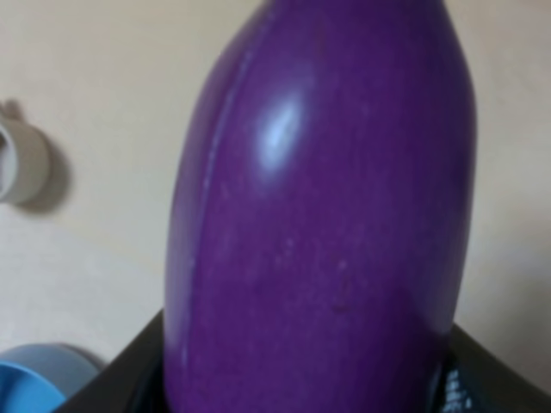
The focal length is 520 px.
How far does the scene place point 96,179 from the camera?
346 millimetres

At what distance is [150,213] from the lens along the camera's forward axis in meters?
0.34

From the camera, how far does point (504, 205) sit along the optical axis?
30.9 centimetres

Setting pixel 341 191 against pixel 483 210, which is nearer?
pixel 341 191

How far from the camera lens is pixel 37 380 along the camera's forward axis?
34.5cm

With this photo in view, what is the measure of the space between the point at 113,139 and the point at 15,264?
0.11 m

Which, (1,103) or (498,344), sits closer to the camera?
(498,344)

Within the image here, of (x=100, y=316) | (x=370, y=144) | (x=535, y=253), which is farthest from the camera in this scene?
(x=100, y=316)

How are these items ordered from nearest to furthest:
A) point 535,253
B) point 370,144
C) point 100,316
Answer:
1. point 370,144
2. point 535,253
3. point 100,316

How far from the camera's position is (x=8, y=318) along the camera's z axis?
1.181 ft

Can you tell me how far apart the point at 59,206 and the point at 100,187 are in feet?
0.10

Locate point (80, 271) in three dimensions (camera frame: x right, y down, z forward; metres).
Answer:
(-0.130, 0.043, 0.350)

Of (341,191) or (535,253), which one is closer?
(341,191)

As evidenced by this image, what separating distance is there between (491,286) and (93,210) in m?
0.25

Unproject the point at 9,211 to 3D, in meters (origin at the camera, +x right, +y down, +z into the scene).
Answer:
(-0.179, 0.003, 0.355)

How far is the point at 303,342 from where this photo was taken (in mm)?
71

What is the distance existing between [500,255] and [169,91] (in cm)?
22.6

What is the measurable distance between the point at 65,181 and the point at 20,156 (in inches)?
1.32

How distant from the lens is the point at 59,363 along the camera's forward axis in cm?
31.7

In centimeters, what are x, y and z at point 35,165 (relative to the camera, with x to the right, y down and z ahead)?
(-15.5, -2.7, 33.9)

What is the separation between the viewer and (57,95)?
0.35 m

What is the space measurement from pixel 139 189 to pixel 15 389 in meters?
0.15

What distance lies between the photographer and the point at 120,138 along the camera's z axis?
0.34 meters
